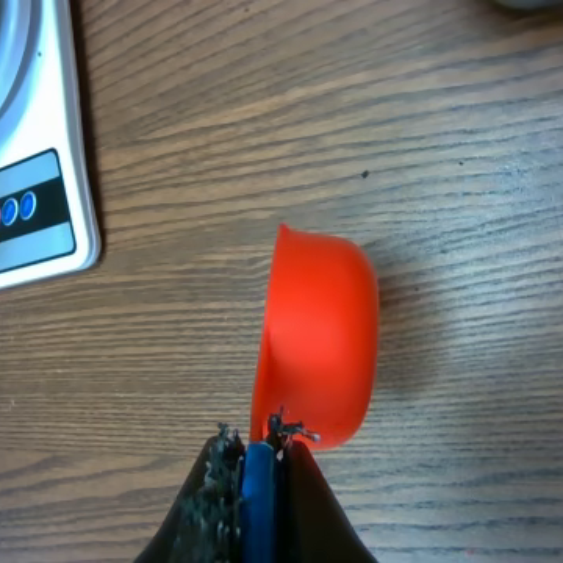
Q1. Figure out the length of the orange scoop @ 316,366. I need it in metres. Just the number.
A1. 0.051

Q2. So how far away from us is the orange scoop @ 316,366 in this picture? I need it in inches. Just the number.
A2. 4.8

